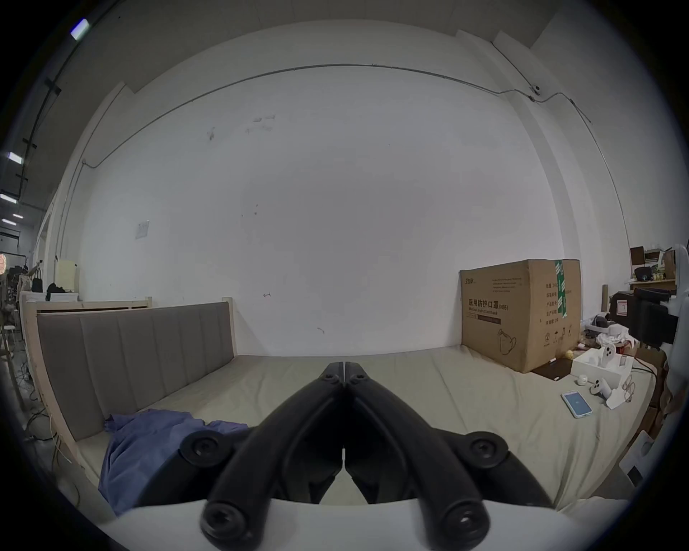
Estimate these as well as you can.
For the log: distance between point (437, 171) and point (279, 187) (meters)?

1.14 m

What is the distance between the camera and point (461, 337) (meters)?

1.21 m

From where this photo was taken, how far away is point (452, 293) (meters)?

1.23 m

Please estimate how far point (461, 337) lies from point (276, 304). Answer in meters.

1.25 m

How distant is point (206, 343) from point (452, 293) (meters)?

1.50 m

From this vantage point, how far off is point (276, 304) (meters)?

1.22 m

